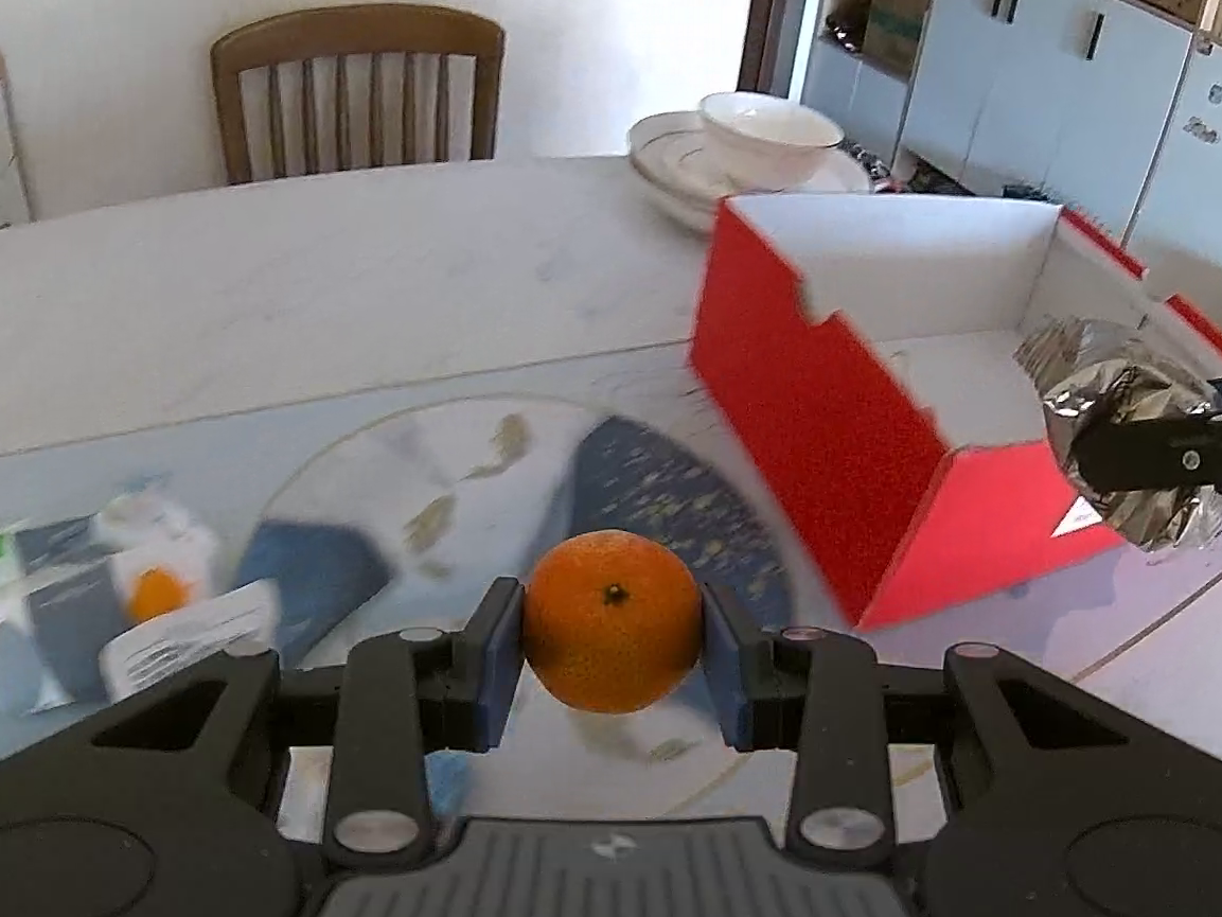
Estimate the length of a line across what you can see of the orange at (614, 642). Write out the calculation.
True size ≈ 3.3 cm
Edge pixels: (614, 529), (614, 715)
Apparent size = 715 - 529 = 186 px
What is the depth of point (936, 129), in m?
2.45
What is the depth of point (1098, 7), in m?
1.69
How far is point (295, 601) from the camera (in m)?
0.31
